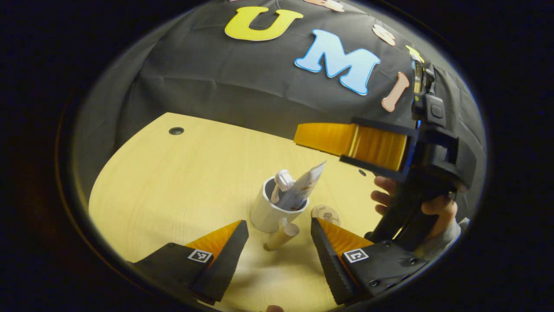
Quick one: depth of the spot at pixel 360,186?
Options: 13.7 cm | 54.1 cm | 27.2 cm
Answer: 54.1 cm
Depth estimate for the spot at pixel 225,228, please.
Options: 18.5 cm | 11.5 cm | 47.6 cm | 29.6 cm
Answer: 11.5 cm
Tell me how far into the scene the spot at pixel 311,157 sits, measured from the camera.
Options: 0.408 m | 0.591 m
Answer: 0.591 m
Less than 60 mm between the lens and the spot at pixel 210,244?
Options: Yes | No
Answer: No
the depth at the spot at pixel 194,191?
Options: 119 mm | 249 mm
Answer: 249 mm
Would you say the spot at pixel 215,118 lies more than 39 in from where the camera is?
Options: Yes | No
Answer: No
